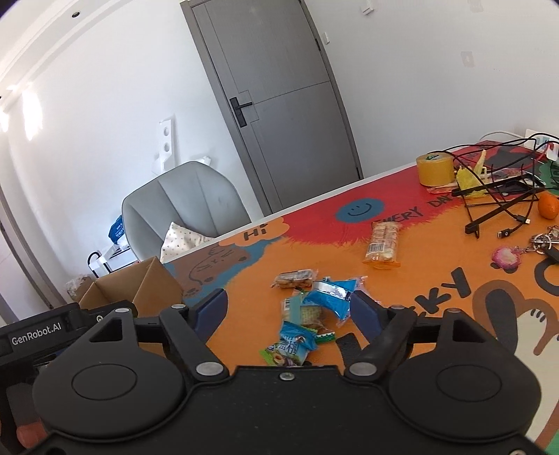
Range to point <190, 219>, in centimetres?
99.1 cm.
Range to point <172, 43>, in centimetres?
143.3 cm.
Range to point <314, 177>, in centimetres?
205.0 cm.
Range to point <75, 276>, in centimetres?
206.1 cm.
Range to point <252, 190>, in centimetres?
201.8 cm.
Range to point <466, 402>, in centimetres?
3.7 cm.
